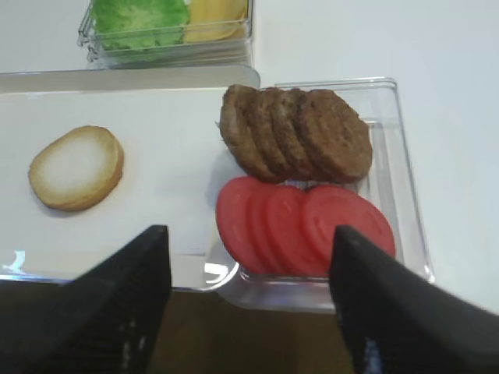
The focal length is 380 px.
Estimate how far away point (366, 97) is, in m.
0.413
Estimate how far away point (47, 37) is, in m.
0.547
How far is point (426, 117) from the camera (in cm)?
38.9
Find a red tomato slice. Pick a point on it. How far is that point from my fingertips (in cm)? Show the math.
Where the fingertips would meet: at (250, 253), depth ~ 12.2 cm
Red tomato slice: at (283, 206), depth ~ 29.8 cm
Ahead = object depth - fingertip depth = 29.8 - 12.2 = 17.6 cm
Right of the fingertips ~ 2.5 cm
Down from the fingertips ~ 0.0 cm
Straight-line distance = sqrt(ahead**2 + right**2 + down**2) = sqrt(17.6**2 + 2.5**2 + 0.0**2) = 17.8 cm
